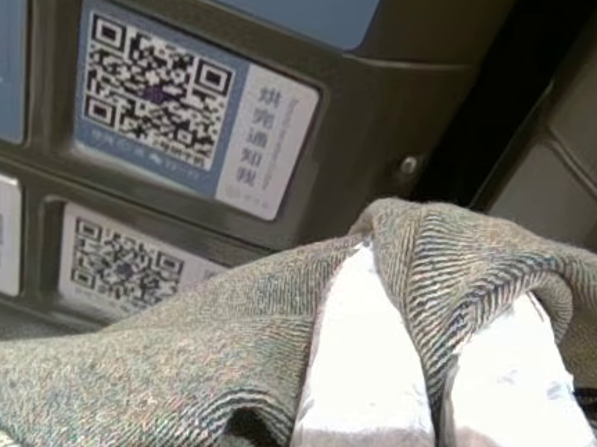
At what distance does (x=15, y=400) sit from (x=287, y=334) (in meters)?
0.034

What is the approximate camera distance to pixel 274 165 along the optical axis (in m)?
0.412

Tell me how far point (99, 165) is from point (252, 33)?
12.3cm

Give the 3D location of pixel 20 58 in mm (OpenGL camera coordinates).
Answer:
(-117, 69, -396)

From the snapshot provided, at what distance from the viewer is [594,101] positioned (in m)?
0.337

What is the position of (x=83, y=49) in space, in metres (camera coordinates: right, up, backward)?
(-0.089, 0.073, -0.393)

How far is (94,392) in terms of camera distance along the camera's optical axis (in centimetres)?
10.8

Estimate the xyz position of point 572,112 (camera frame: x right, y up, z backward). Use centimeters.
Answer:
(10.7, 4.3, -34.9)

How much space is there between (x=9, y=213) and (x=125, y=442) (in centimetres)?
40.3

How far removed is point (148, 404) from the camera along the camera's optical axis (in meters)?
0.106

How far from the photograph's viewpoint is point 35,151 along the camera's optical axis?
44.6 centimetres

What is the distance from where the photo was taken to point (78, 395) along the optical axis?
0.353 feet

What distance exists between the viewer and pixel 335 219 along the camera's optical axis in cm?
43.6

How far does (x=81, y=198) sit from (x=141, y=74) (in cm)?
9.8

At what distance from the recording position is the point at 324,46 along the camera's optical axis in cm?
35.7

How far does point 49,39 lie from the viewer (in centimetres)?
38.8
